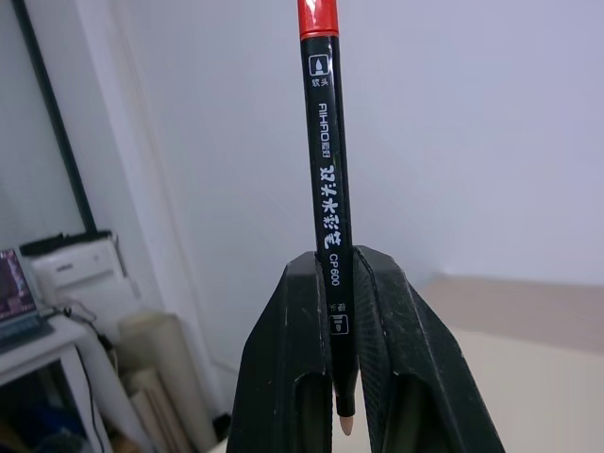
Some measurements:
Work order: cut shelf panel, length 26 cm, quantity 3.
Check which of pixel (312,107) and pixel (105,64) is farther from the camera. Pixel (105,64) is further.
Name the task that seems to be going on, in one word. Grasping
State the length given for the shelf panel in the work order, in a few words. 26 cm
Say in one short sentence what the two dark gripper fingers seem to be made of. They seem to be made of black plastic.
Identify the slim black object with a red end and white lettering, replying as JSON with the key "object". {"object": "marker"}
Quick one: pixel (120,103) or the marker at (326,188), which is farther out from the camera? I'd go with pixel (120,103).
